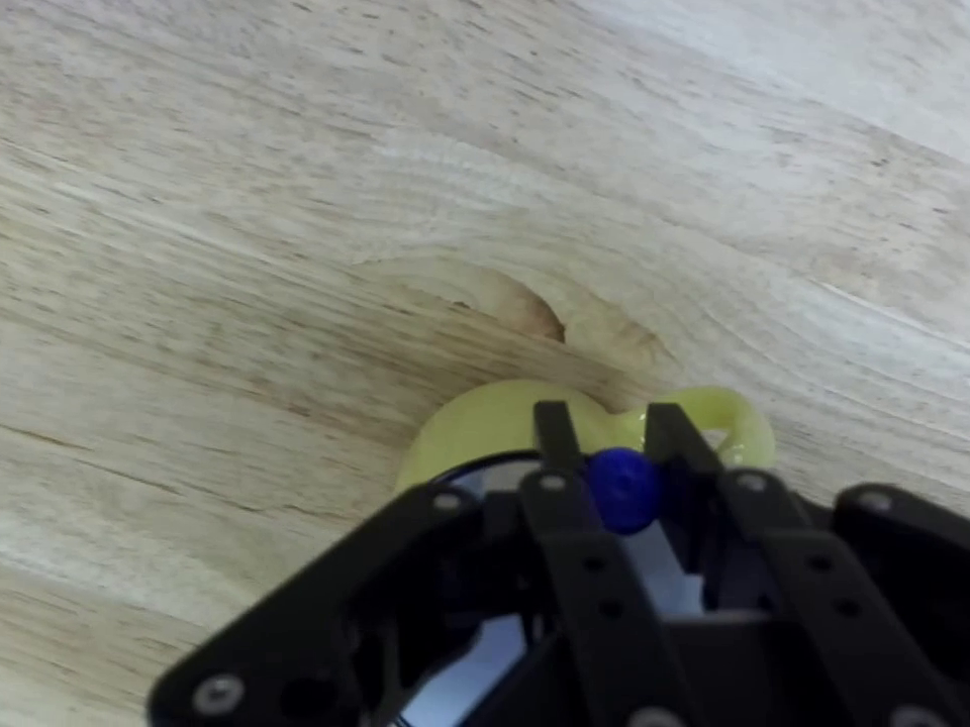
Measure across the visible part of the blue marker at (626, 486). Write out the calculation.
True size ≈ 1.7 cm
Endpoints: (611, 449), (644, 528)
Size in pixels = √((644 − 611)² + (528 − 449)²) = 86 px
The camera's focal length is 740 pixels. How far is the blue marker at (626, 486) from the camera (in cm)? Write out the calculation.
Depth = focal length × true size / size in pixels = 740 × 1.7 / 86 = 14.6 cm
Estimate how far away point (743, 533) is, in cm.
11.1
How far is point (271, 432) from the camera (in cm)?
26.6
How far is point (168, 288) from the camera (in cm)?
25.2
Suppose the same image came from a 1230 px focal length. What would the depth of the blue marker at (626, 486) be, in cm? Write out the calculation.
Depth = focal length × true size / size in pixels = 1230 × 1.7 / 86 = 24.3 cm
